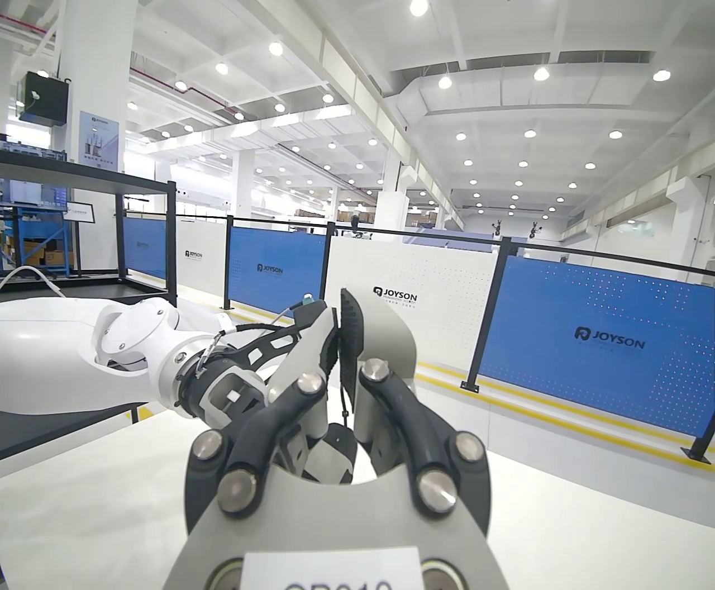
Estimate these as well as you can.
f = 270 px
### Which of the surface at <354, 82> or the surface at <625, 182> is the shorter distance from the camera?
The surface at <354, 82> is the nearer one.

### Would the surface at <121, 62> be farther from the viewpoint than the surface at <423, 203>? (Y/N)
N

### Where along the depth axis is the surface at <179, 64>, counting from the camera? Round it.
About 3.6 metres from the camera.

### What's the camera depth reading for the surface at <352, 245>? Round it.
2.1 metres.

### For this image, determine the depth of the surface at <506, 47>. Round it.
Estimated at 2.8 metres.

